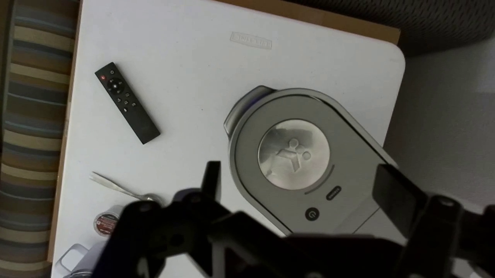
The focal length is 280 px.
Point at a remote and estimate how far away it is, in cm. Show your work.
Position in the image: (116, 85)
Endpoints: (103, 67), (152, 139)
Span in pixels = √((152 − 103)² + (139 − 67)²) = 87 px
True span ≈ 15.1 cm
Depth = focal length × true span ÷ span in pixels = 280 × 15.1 ÷ 87 = 48.6 cm
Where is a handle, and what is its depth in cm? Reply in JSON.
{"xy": [78, 247], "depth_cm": 57.1}
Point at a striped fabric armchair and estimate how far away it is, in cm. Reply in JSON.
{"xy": [40, 22], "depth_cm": 53.4}
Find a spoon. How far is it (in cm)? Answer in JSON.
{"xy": [97, 178], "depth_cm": 54.9}
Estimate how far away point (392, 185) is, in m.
0.142
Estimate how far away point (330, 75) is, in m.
0.550
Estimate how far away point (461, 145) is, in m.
0.655
